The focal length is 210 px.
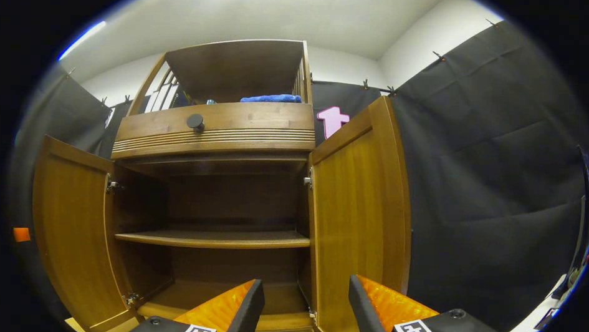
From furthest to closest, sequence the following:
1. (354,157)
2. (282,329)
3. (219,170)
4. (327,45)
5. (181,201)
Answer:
1. (327,45)
2. (181,201)
3. (219,170)
4. (282,329)
5. (354,157)

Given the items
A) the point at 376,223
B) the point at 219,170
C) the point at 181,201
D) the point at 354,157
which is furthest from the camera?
the point at 181,201

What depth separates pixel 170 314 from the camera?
38.0cm

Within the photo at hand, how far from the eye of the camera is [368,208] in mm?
248

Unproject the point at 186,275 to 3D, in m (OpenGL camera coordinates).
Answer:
(-0.510, -0.542, -0.682)

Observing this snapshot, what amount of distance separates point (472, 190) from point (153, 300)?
1.46 metres

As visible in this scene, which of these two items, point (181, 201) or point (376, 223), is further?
point (181, 201)

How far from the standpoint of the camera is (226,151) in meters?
0.45

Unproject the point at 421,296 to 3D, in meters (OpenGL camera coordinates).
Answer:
(0.715, -0.793, -0.710)

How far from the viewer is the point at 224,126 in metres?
0.47

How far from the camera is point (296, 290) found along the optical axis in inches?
26.36

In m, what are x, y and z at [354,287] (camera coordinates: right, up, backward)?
(0.042, -0.094, -0.110)

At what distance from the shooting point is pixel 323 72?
2.34 m

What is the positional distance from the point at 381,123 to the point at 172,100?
636 mm

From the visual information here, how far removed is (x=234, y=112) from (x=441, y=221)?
3.469ft

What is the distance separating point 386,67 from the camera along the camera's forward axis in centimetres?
240.4

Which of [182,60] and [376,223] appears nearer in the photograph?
[376,223]

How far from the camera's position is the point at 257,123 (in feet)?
1.58

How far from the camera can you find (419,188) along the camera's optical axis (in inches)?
39.31

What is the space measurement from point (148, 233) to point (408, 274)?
723 millimetres

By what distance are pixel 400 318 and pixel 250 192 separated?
799 mm

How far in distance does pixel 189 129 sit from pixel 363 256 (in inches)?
19.12

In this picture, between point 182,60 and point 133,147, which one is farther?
point 182,60
